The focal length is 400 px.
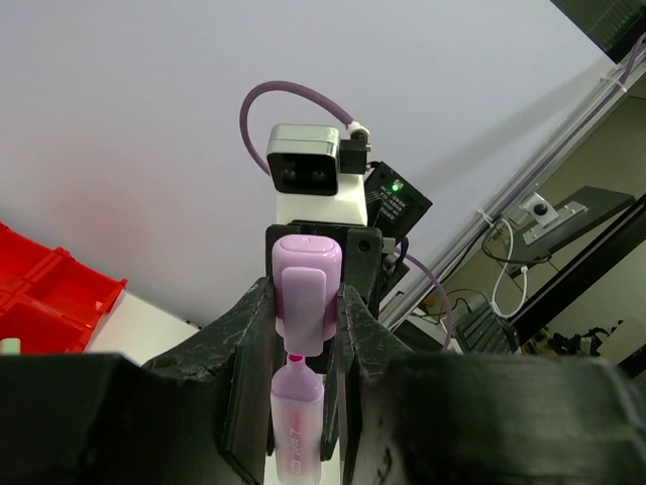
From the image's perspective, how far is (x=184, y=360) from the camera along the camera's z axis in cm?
7.4

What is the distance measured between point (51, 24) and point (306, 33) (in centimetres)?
41.7

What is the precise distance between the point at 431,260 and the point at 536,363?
0.829m

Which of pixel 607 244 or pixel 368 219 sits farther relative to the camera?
pixel 607 244

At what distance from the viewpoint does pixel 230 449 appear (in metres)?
0.072

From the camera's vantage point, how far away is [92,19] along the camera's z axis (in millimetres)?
639

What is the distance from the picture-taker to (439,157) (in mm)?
732

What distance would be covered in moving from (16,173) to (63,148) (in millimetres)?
112

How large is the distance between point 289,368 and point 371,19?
627 mm

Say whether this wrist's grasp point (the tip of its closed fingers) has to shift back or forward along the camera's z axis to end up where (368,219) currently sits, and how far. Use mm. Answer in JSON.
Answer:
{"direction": "forward", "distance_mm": 166}

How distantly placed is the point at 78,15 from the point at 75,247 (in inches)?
17.06

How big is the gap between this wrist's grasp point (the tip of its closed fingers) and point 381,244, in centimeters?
9.6

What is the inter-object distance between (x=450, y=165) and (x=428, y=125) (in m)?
0.088

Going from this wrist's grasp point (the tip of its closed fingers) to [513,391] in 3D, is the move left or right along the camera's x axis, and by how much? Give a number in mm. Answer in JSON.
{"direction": "right", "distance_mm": 22}

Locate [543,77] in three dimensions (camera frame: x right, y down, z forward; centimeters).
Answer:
(37.9, -29.0, 67.5)

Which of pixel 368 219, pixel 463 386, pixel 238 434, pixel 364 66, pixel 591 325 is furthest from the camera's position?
pixel 591 325

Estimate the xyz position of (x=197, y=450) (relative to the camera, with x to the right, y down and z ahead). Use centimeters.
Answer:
(-1.9, 3.2, 6.1)

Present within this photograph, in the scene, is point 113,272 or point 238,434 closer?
point 238,434

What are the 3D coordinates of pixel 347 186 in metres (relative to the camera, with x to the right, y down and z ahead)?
(0.016, -0.039, 0.259)

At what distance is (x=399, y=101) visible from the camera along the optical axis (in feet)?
2.252

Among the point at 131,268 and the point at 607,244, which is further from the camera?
the point at 607,244

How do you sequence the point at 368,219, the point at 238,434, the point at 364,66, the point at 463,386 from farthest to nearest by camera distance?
the point at 364,66
the point at 368,219
the point at 238,434
the point at 463,386

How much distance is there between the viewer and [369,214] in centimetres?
31.4

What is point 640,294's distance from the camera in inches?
149.17

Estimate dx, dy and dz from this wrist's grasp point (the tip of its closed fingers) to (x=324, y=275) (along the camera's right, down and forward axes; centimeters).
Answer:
(0.7, -0.7, -1.9)

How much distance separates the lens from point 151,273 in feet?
2.784

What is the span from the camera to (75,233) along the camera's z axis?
2.642ft
